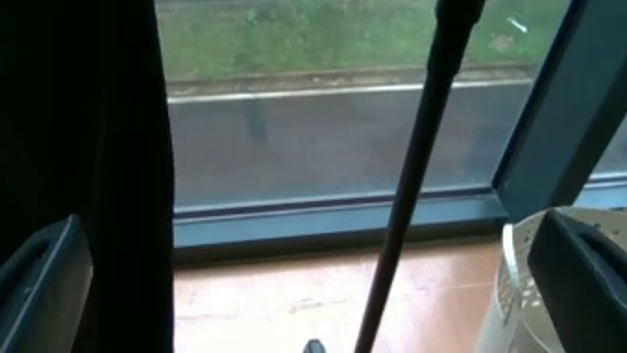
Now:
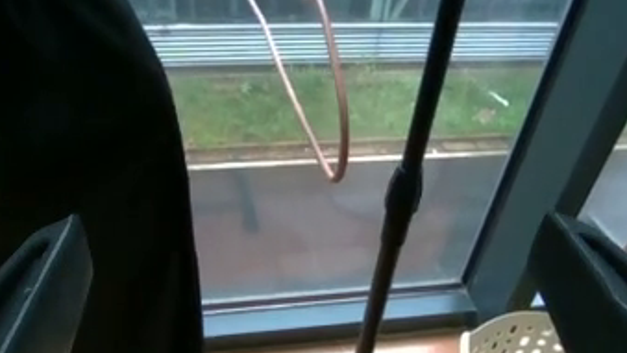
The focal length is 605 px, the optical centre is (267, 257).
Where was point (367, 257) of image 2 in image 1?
[389, 163]
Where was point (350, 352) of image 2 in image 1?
[371, 260]
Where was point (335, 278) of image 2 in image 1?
[353, 184]
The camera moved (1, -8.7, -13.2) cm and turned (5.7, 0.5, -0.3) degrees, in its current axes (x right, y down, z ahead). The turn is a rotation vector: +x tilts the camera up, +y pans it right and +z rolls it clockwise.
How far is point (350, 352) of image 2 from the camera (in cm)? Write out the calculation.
Match in image 1: (371, 260)
Lens distortion: small
With the camera's turn undone = (371, 260) rotated by (-5.7, -0.5, 0.3) degrees = (366, 321)
Parallax in y = 321 - 352 = -31 px
Pixels from centre = 321 - 257 = 64 px
Depth = (focal length · move down - pixels from centre · move ahead) / parallax = (605 · (-8.7) - 64 · (-13.2)) / (-31) = (-5263.5 - (-844.8)) / (-31) = -4418.7 / (-31) = 142.5 cm
